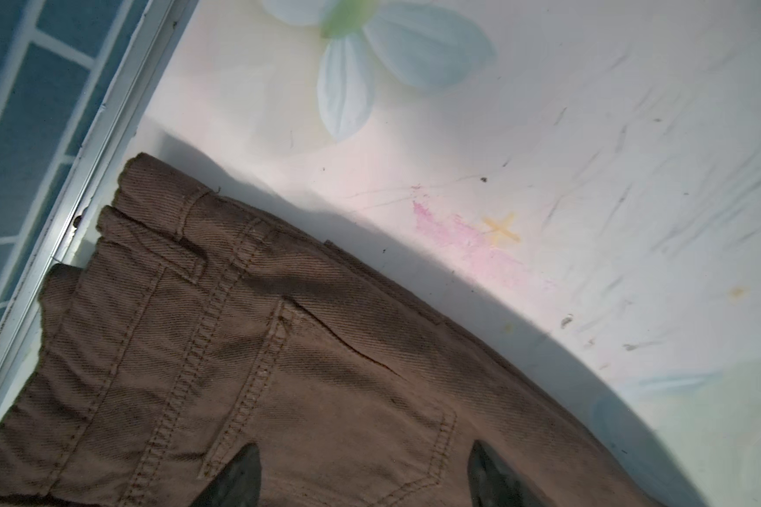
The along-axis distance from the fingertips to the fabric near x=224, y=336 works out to 72 mm.
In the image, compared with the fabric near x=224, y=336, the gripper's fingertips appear lower.
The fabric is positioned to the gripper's left.
